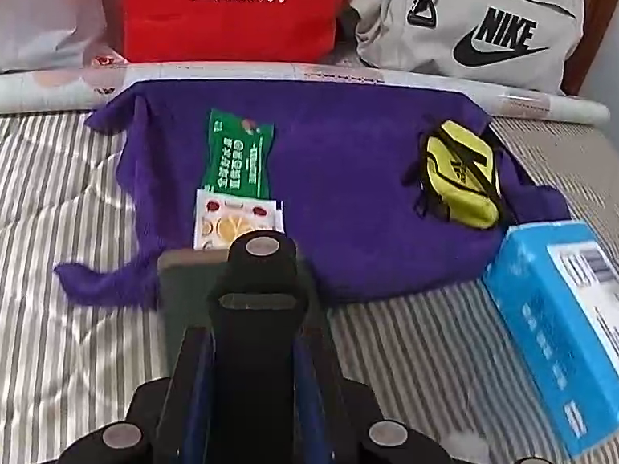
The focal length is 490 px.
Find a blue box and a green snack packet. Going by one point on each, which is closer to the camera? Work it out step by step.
Blue box: pixel (591, 348), depth ≈ 23.8 cm
Green snack packet: pixel (239, 145), depth ≈ 40.2 cm
Comparison: 23.8 < 40.2
Closer: blue box
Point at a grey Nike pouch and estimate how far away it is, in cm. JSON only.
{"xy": [435, 4], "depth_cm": 48.0}
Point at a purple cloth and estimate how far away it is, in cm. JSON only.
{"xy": [346, 145], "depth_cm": 43.2}
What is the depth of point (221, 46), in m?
0.491
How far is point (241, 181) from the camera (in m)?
0.373
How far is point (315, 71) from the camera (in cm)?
45.4
